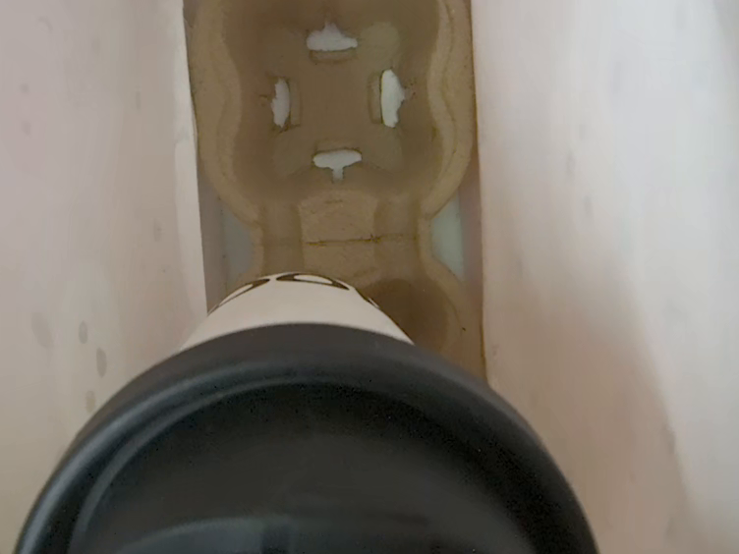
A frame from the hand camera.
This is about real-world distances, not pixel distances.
Straight-line distance, the spot at (x=479, y=504) to the spot at (x=52, y=504): 59mm.
The z-distance from the camera to the spot at (x=52, y=504) is 91mm.
The distance separating the spot at (x=438, y=469) and the spot at (x=313, y=336) is roughly 24mm.
From the lens, the spot at (x=62, y=547) is about 92mm away.
